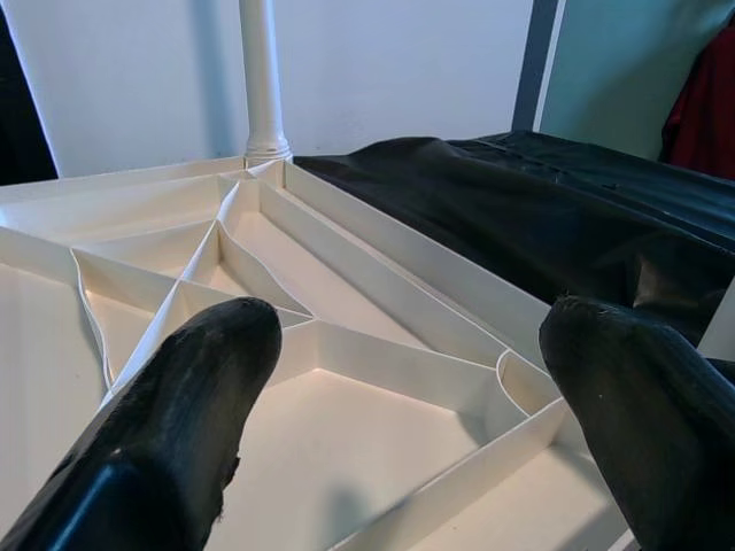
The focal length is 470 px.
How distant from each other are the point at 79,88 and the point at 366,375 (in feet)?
1.660

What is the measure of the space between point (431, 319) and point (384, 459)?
0.320 ft

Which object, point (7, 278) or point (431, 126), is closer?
point (7, 278)

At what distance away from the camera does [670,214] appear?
0.477 metres

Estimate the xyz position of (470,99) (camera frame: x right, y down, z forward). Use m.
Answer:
(0.179, -0.323, 0.851)

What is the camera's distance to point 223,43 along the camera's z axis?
22.86 inches

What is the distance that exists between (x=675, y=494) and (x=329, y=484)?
0.161 metres

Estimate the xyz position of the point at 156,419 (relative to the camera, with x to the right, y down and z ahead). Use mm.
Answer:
(-28, 19, 60)

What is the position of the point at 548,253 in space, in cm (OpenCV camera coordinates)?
(14.8, -1.9, 39.2)

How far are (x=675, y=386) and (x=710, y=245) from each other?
0.339 meters

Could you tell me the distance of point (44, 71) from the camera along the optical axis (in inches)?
19.90

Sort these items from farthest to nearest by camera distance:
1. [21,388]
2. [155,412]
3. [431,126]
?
[431,126]
[21,388]
[155,412]

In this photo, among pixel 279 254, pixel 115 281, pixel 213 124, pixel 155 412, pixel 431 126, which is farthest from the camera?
pixel 431 126

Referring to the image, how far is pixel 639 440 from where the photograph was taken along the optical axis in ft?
0.236

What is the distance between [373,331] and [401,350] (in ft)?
0.174

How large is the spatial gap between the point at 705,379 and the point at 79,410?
0.254 meters

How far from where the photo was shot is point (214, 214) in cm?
45.7

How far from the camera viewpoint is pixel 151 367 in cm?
6.7

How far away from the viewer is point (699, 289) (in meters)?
0.318

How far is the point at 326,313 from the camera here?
0.313m

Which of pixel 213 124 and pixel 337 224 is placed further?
pixel 213 124

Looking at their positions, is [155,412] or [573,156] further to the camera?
[573,156]

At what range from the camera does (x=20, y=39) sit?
19.09 inches
